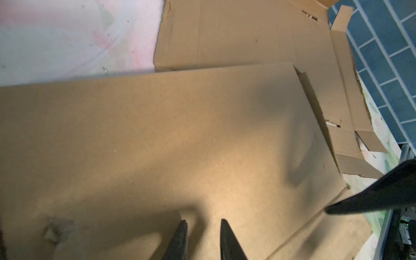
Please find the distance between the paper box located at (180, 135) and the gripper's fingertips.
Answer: About 6 cm.
